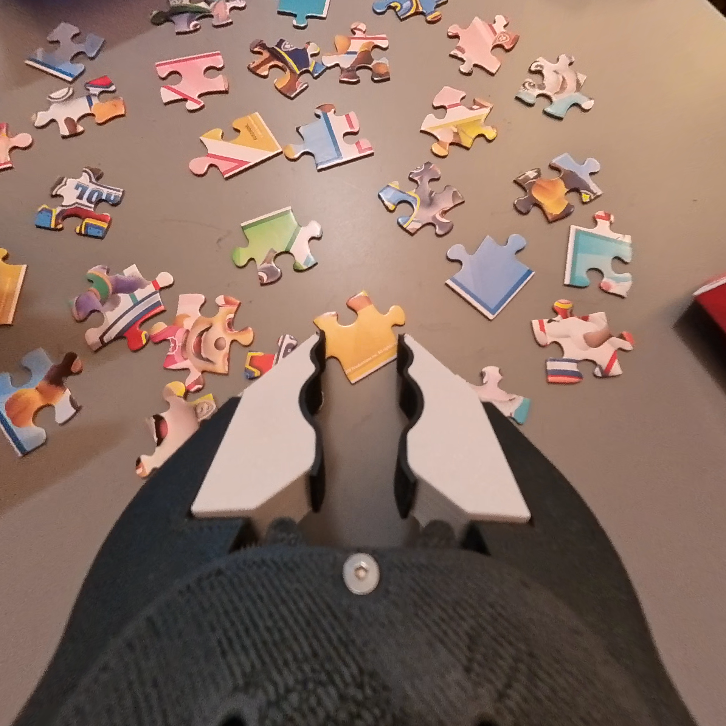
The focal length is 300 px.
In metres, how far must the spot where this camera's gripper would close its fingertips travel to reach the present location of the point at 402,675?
0.126

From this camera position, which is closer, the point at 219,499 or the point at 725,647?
the point at 219,499

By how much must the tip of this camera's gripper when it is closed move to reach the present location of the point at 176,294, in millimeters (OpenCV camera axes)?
(-99, -22, 9)

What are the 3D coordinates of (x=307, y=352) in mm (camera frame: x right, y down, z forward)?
(-21, -4, 115)

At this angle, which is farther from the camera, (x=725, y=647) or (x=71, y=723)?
(x=725, y=647)

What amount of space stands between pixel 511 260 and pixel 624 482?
12.2cm

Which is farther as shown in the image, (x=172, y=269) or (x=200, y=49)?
(x=200, y=49)

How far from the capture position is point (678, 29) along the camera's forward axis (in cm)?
20.6

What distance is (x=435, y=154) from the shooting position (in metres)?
0.182

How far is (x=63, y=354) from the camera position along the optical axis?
15.2 centimetres

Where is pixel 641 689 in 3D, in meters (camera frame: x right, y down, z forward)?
(0.038, 0.045, 0.042)

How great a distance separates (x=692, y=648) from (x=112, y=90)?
1.363 feet

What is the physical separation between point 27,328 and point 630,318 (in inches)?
12.31

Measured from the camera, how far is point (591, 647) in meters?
0.042

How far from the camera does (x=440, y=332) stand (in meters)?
0.158

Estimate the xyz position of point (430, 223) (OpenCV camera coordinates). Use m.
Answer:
(0.038, -0.079, 0.172)

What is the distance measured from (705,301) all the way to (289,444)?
0.200 metres

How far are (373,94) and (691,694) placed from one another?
0.338 m

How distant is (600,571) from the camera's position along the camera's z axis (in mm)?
54

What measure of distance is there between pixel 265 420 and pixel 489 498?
2.33 inches

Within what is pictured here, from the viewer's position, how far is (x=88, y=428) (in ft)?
0.477

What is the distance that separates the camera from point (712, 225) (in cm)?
17.3

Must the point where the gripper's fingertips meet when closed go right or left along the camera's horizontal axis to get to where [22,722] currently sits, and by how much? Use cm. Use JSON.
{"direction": "left", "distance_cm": 4.5}

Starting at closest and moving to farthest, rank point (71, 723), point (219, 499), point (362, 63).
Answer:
point (71, 723), point (219, 499), point (362, 63)

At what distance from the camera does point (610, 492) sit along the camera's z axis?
0.464 ft

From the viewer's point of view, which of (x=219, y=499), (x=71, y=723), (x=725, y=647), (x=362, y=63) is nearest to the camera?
(x=71, y=723)

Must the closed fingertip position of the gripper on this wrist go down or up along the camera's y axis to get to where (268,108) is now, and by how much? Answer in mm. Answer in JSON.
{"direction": "up", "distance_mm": 144}
